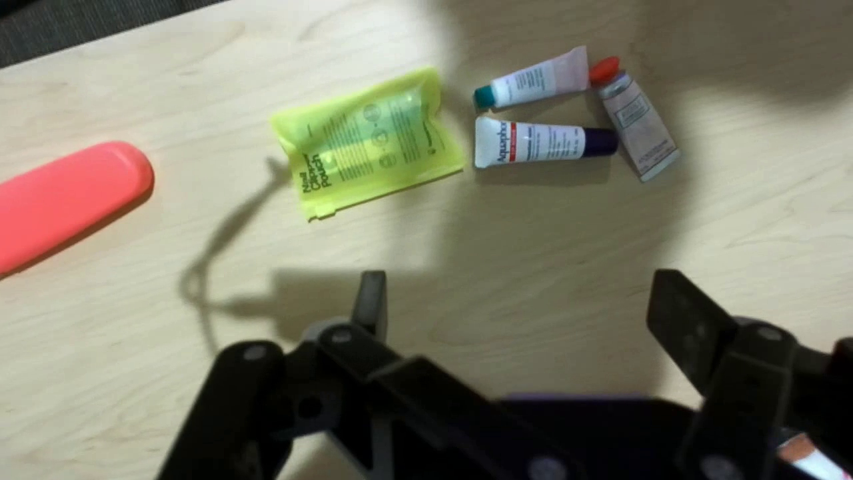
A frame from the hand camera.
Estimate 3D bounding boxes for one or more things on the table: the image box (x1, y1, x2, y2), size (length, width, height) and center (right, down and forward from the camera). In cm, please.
1. yellow plastic pouch: [271, 68, 463, 220]; [9.7, 6.1, 1.6]; [-3.3, -5.5, 28.0] cm
2. white tube: [474, 46, 590, 109]; [6.9, 2.2, 1.6]; [6.0, -8.9, 27.8] cm
3. white tube: [474, 117, 586, 168]; [6.1, 2.6, 1.9]; [5.9, -5.6, 28.6] cm

